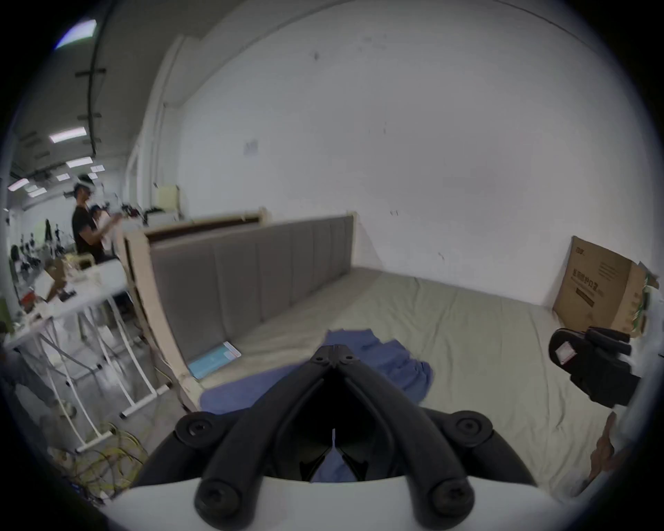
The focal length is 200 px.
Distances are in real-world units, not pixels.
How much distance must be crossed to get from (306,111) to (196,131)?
213.6 centimetres

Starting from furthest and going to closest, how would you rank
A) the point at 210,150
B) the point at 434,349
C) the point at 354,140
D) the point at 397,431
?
the point at 210,150, the point at 354,140, the point at 434,349, the point at 397,431

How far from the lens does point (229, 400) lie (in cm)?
34.8

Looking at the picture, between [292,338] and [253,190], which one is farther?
[253,190]

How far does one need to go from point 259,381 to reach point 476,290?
1.230m

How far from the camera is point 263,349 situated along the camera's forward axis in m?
0.548

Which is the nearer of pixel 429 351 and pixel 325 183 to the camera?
pixel 429 351

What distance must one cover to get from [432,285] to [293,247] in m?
0.831

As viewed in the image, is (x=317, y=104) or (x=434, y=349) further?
(x=317, y=104)

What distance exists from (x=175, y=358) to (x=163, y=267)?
0.253 m

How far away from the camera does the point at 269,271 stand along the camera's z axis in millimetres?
667

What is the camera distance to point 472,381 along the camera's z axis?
1.337 feet

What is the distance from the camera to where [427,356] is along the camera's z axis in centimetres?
53.1

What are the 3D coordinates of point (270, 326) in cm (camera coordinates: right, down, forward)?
(-22.4, 21.7, 67.0)

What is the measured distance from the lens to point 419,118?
2.965 ft

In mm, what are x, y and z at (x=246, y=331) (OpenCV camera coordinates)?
(-294, 223, 615)

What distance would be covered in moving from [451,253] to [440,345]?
0.690 metres

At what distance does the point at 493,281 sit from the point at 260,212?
1.842 m

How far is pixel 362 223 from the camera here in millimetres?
1287

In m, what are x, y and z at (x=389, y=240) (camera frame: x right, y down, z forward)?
(0.370, -0.170, 1.229)

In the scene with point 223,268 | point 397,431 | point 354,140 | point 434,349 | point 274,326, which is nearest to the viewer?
point 397,431

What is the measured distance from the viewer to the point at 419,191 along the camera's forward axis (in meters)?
1.055

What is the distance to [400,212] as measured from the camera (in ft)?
3.758
